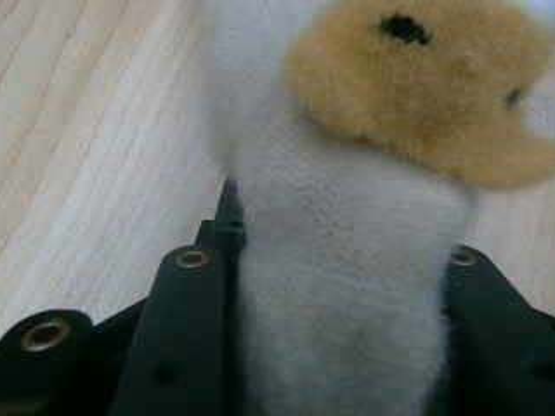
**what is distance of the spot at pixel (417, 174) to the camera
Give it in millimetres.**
63 millimetres

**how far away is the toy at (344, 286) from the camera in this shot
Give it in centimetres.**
6.3 centimetres

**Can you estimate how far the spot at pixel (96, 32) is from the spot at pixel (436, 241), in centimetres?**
13.5 centimetres

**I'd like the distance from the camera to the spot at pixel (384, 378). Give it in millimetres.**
62 millimetres

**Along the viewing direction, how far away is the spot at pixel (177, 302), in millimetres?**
65 millimetres

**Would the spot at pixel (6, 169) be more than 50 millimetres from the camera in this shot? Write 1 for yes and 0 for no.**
1

